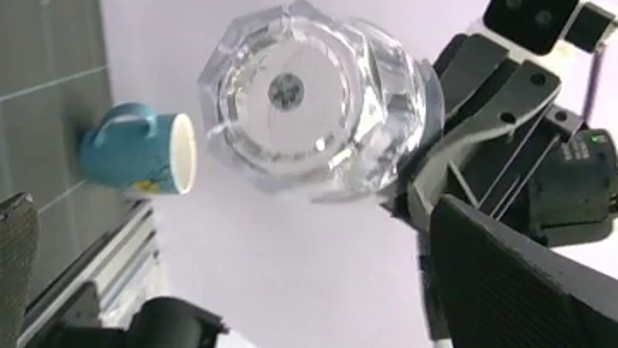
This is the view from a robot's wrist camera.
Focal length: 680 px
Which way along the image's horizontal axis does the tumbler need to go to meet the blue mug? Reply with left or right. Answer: left
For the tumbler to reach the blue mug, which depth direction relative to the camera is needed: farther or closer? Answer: farther
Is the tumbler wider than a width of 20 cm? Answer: no
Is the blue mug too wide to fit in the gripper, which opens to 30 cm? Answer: no
